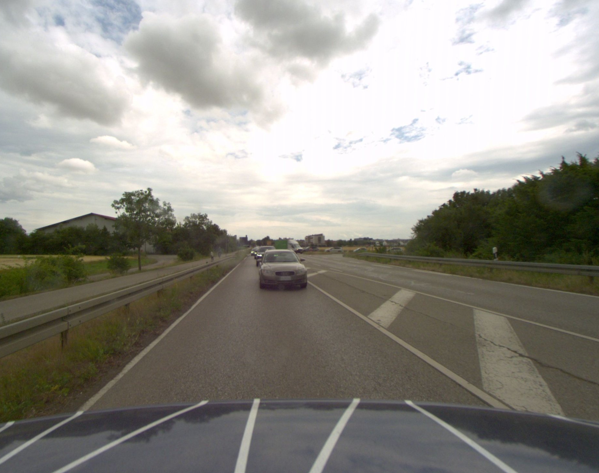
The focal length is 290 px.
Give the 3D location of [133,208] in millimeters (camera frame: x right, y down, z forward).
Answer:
(-12614, -2092, 20694)

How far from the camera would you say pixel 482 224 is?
106 ft

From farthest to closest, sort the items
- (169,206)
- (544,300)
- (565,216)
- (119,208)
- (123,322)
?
(169,206), (119,208), (565,216), (544,300), (123,322)

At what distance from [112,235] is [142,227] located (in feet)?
130

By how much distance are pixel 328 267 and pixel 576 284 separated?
13.8 m

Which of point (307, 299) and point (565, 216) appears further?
point (565, 216)

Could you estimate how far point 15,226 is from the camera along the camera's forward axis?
2033 inches

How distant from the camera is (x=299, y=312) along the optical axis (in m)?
7.38

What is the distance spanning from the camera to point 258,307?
8.04 meters

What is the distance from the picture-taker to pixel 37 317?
6.63 metres

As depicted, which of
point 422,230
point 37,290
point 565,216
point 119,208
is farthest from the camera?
point 422,230

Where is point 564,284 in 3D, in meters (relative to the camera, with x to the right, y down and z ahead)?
(8.24, 1.58, 10.64)

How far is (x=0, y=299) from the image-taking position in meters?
9.07

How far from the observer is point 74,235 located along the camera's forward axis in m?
52.9

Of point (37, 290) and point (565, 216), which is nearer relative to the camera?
point (37, 290)

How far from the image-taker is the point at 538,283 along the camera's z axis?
36.7ft

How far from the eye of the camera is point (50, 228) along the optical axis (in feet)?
211

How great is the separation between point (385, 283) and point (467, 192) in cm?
3885

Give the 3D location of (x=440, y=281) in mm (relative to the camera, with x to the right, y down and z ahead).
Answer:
(5797, 1959, 13417)

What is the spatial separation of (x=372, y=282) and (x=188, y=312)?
8293mm

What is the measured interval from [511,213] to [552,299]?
13769 mm

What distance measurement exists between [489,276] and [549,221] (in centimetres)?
861

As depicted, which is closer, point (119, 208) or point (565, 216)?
point (565, 216)
